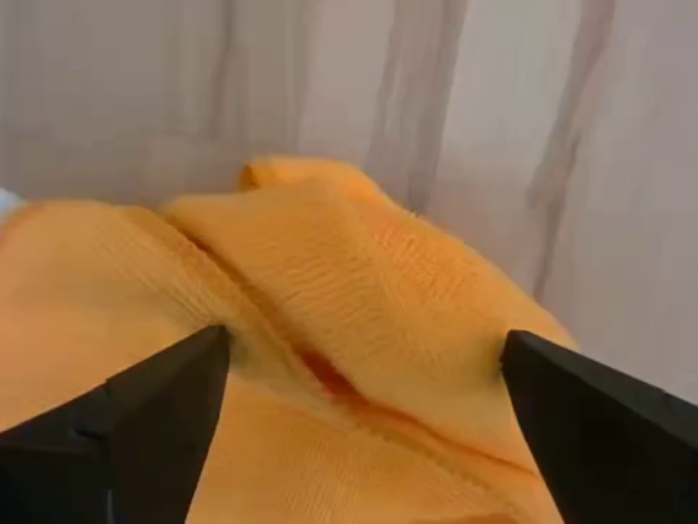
(1) In the gripper frame, what is the left/right and up/down move toward the orange microfiber towel located at (368,435)?
[A] left 0.00 m and down 0.02 m
[B] left 0.00 m and up 0.02 m
Solution: A
